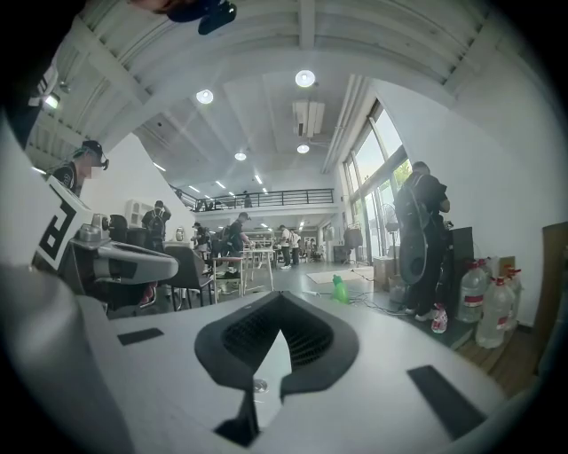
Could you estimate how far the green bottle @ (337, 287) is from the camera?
0.4m.

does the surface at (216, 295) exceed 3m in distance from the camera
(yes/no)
No.

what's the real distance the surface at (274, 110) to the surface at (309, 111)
1.3m.

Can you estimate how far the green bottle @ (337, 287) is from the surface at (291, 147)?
6.5m.

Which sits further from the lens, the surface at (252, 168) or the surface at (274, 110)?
The surface at (252, 168).

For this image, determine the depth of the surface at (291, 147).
5.6m.

